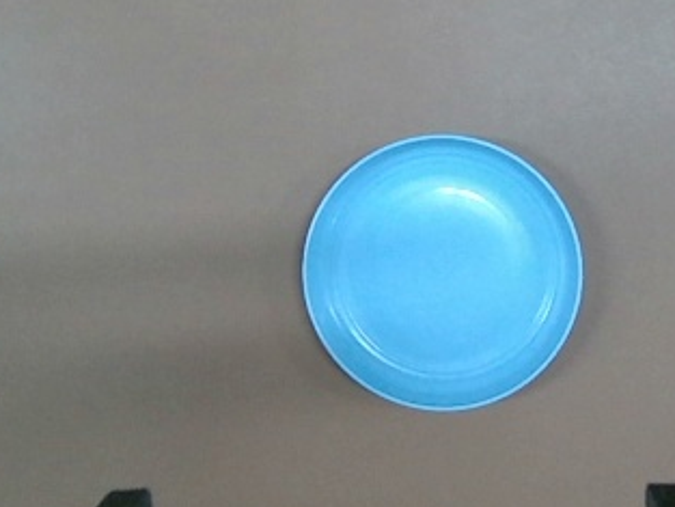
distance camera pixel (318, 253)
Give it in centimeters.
It's roughly 60.3 centimetres from the lens.

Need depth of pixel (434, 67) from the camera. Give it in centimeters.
That's 58.8 centimetres.

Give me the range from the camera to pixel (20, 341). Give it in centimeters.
Looks like 67.1 centimetres.

